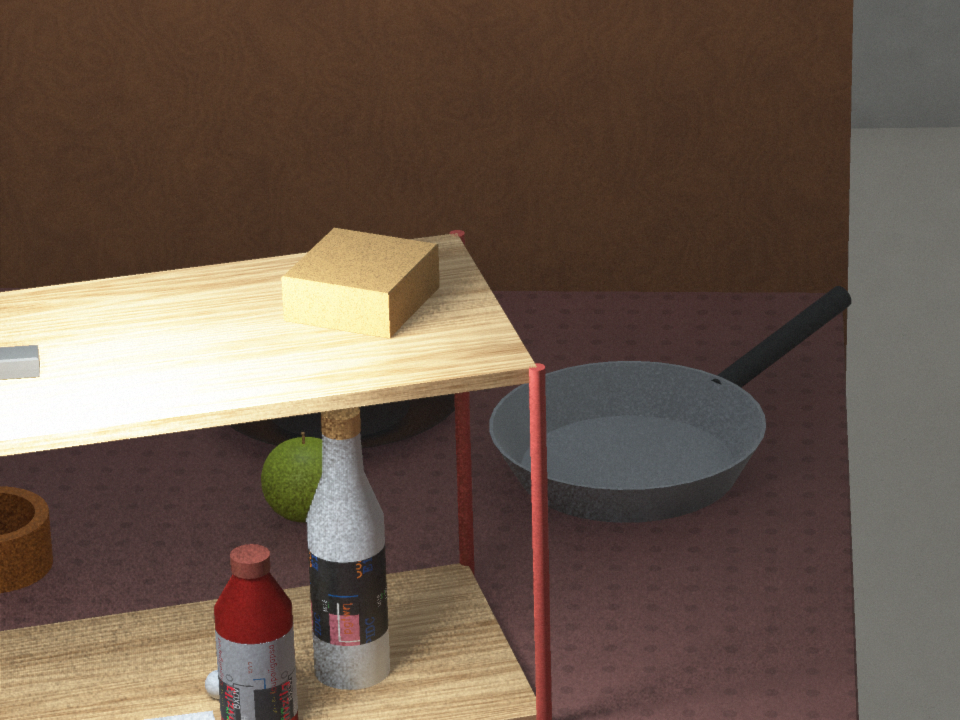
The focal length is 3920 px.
Find the depth of the spot at pixel (704, 621). Answer: About 3.18 meters.
Find the depth of the pan at (648, 429). Answer: About 3.47 meters.
Find the depth of the spot at pixel (715, 473). Answer: About 3.31 meters.
